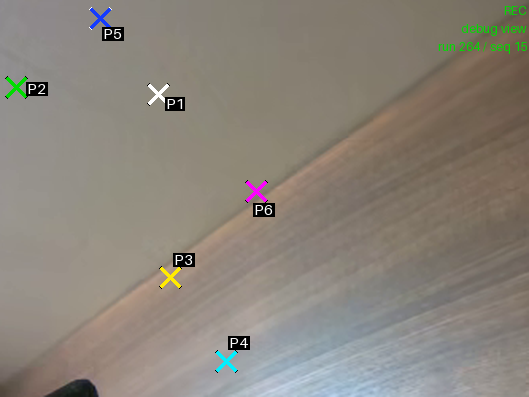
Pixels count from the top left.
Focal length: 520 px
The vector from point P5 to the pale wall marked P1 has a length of 4 in.
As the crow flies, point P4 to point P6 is 8 in.
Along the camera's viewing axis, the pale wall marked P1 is 21 in out.
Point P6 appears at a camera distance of 26 in.
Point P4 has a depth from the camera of 23 in.
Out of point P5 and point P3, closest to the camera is point P5.
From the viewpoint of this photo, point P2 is 20 in away.
